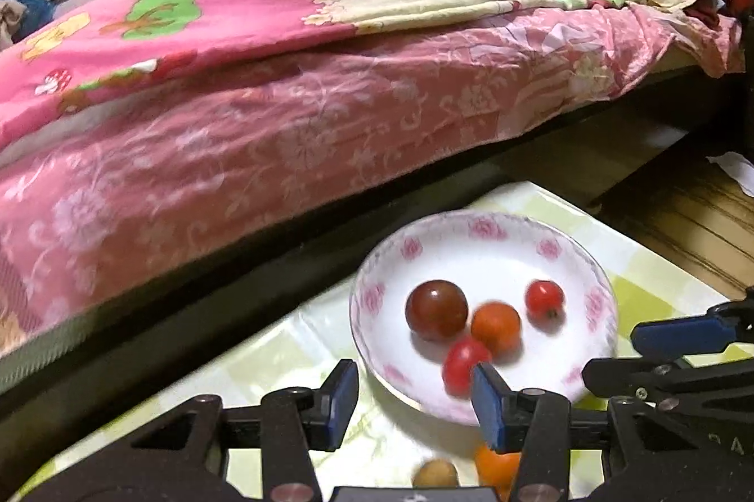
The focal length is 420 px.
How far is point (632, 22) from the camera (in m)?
0.51
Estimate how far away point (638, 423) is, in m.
0.09
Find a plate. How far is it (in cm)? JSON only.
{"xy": [493, 254], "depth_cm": 33.5}
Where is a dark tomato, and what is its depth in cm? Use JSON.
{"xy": [437, 304], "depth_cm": 26.2}
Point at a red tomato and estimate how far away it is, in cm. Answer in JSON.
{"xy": [468, 350], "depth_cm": 25.0}
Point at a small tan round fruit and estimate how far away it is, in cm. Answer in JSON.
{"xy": [437, 474], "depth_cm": 20.7}
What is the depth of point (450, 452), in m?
0.24
